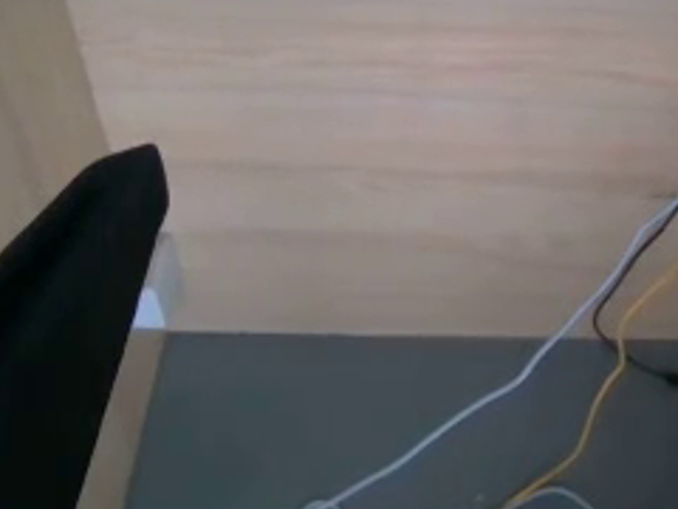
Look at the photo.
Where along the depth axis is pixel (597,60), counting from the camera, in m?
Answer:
~0.89 meters
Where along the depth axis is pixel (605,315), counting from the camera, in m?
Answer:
~1.17 meters
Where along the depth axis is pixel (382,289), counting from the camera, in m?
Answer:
~1.18 meters
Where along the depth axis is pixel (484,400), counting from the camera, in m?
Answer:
~1.18 meters
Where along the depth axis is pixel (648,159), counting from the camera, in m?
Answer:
~0.98 meters
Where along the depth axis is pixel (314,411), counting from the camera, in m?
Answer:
~1.19 meters
